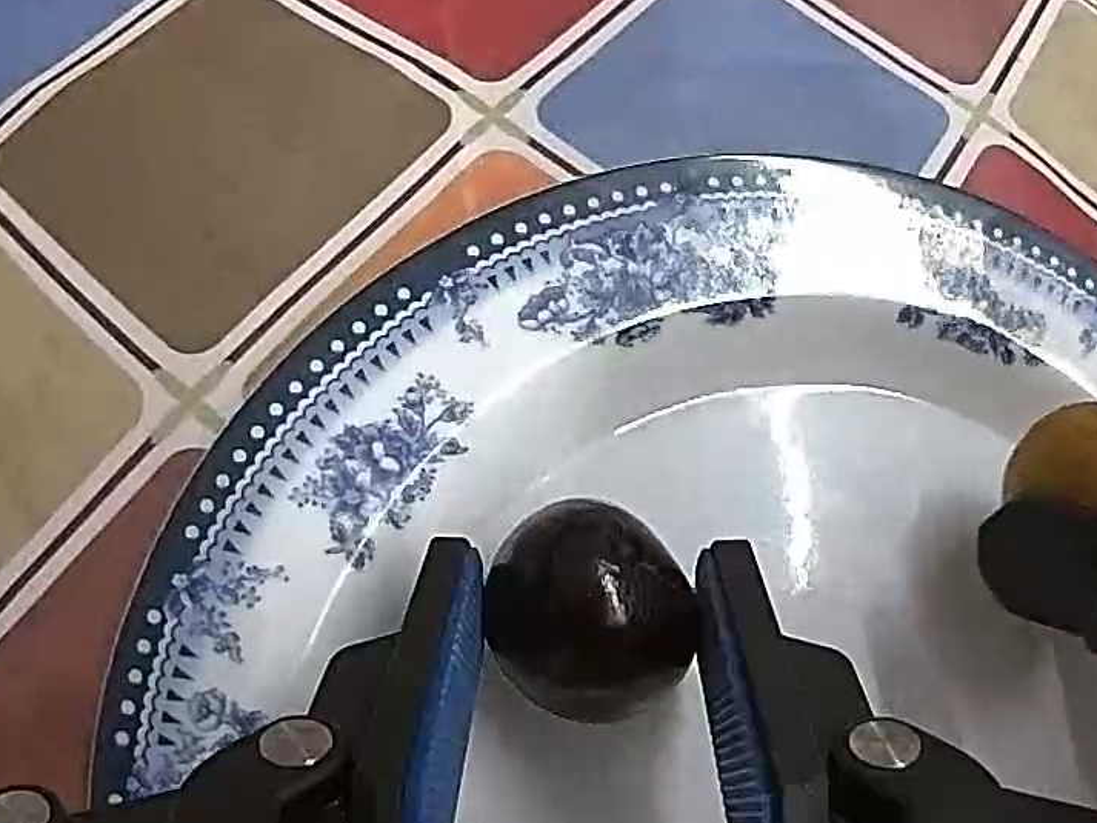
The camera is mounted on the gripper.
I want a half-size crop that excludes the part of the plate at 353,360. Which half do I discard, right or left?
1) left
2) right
1)
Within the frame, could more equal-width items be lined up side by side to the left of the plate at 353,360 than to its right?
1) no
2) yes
1)
